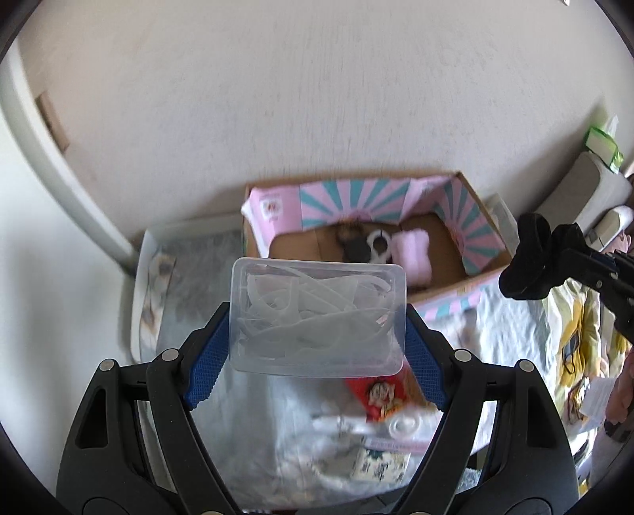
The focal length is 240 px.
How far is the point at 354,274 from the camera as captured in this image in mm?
108

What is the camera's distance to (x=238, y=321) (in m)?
0.098

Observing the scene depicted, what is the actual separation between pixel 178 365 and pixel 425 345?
0.281 ft

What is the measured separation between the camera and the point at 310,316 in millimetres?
101

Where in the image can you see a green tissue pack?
(602,145)

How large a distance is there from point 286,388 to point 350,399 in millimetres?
85

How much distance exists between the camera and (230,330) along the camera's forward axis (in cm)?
9.7

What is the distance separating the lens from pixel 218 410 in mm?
252

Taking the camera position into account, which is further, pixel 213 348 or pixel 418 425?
pixel 418 425

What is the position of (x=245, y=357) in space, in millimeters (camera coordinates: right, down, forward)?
(-30, 40, 95)

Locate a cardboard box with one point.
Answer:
(486,271)

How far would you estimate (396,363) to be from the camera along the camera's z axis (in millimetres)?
99

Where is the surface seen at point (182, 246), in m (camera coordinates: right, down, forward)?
(-0.210, -0.026, 0.343)

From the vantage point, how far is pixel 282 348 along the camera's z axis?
0.097 meters

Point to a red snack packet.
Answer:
(380,396)

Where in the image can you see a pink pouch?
[414, 254]

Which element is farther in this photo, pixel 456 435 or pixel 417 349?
pixel 417 349

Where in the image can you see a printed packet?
(382, 468)

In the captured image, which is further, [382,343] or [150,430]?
[150,430]

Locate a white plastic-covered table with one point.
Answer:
[507,317]

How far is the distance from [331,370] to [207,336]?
0.052 metres

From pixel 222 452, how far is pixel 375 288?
29.5 cm

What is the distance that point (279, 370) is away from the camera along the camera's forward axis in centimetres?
9.5
